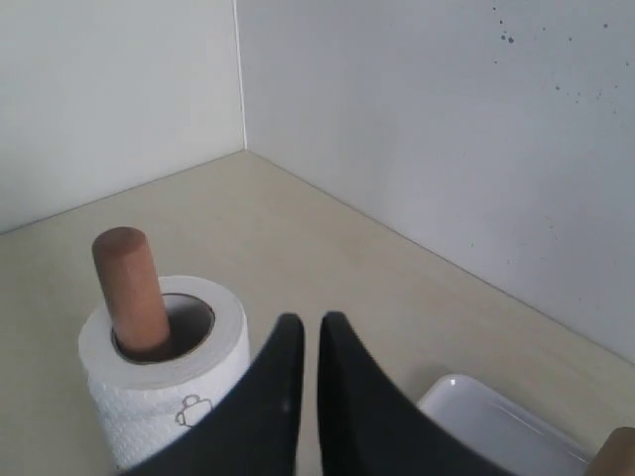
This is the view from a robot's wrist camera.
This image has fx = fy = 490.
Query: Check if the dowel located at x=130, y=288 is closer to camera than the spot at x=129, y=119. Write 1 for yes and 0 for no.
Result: 1
